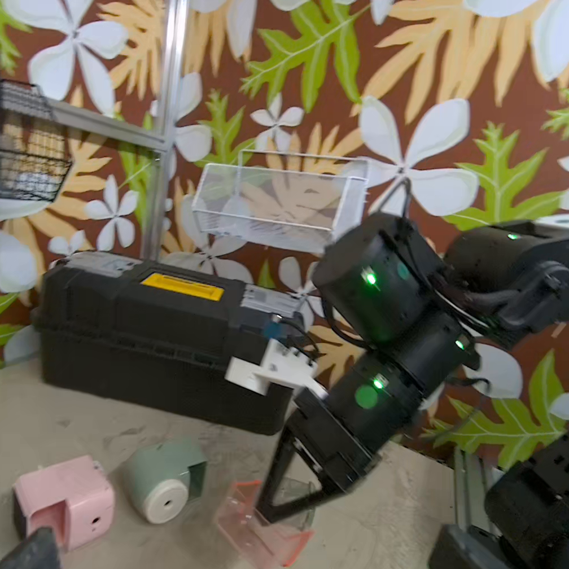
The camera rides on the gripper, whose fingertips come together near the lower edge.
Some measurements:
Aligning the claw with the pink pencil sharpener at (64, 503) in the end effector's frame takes 0.175 m left and 0.208 m down.
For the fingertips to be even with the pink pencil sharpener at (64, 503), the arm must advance 0.189 m.
